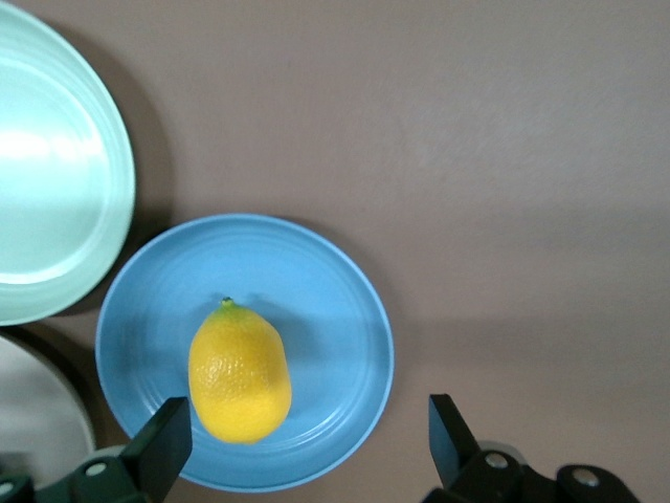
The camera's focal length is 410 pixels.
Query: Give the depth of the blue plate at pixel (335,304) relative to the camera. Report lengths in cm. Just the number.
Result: 27.3
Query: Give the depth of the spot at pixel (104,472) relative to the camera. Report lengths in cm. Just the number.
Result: 10.2
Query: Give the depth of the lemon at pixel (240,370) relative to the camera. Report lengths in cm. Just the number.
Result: 23.1
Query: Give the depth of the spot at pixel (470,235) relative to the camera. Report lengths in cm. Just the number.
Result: 27.8
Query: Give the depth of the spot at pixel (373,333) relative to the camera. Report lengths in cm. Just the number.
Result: 27.1
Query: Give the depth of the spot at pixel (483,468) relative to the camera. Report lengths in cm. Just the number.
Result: 10.2
